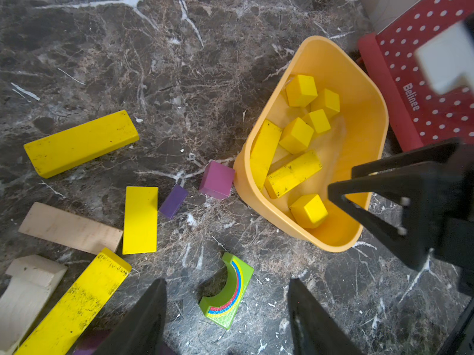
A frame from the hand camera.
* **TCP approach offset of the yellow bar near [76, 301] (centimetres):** 3.8
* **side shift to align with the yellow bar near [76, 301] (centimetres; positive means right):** -12.0
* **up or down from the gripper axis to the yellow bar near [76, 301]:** down
